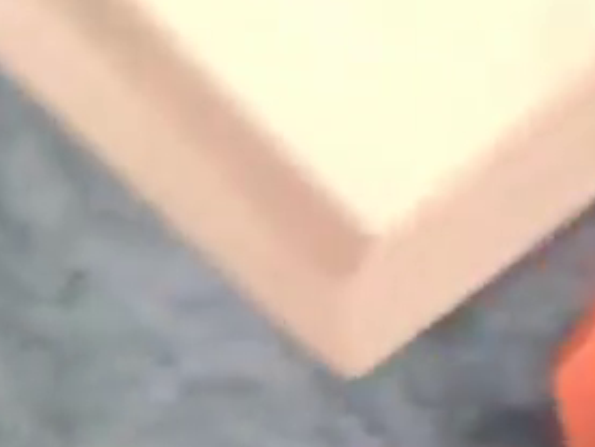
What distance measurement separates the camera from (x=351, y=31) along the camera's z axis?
10.3cm

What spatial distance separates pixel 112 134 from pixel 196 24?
15 mm

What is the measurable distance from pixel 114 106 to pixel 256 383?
0.039 m

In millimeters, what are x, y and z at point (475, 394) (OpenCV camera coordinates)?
(22, 21, 116)

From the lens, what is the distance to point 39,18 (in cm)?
10.4

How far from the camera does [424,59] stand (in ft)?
0.335

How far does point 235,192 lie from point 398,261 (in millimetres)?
20

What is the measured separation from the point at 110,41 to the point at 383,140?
0.097 ft

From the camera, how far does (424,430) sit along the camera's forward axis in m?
0.121

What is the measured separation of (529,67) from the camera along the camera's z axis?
3.90 inches

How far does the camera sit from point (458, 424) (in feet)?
0.391

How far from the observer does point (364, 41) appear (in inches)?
4.07

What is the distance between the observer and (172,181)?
0.352ft

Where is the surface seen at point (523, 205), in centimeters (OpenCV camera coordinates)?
(2.4, -0.2, 10.2)

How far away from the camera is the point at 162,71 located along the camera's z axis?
0.108m

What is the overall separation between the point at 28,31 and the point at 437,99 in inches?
1.62

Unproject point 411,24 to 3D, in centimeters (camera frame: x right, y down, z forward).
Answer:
(1.2, -2.0, 10.1)

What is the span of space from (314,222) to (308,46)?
0.76 inches
